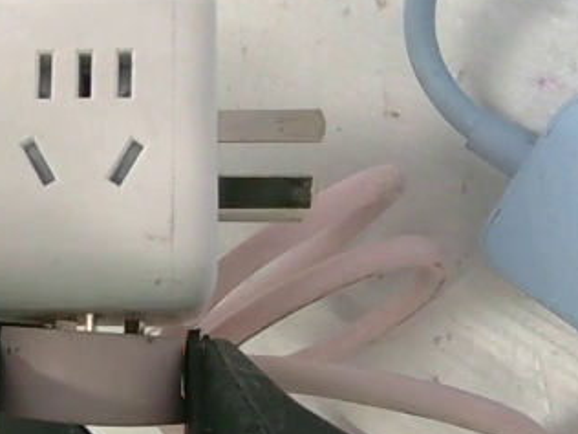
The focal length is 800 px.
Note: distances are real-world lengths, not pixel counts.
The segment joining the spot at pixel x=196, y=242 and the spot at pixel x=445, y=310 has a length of 0.12 meters.
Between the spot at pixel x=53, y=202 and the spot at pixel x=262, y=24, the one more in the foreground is the spot at pixel x=53, y=202.
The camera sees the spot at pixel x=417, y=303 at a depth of 0.23 meters.
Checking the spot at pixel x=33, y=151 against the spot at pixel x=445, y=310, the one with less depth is the spot at pixel x=33, y=151.
